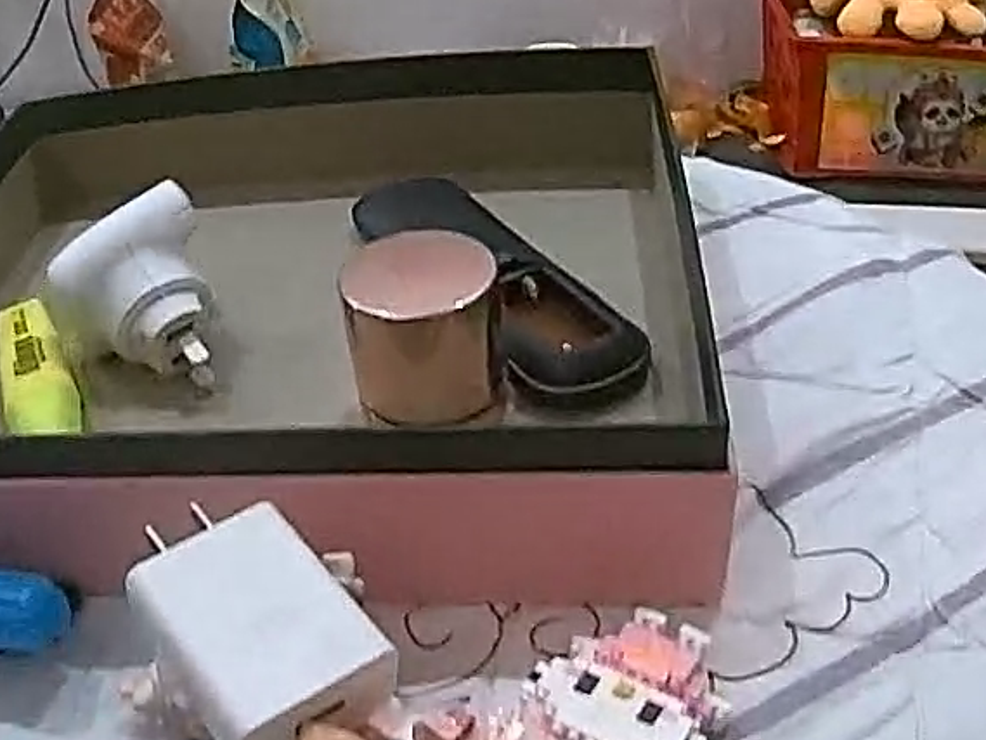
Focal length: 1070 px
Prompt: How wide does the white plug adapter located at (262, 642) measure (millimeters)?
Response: 44 mm

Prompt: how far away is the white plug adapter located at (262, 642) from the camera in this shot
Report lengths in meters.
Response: About 0.221 m.

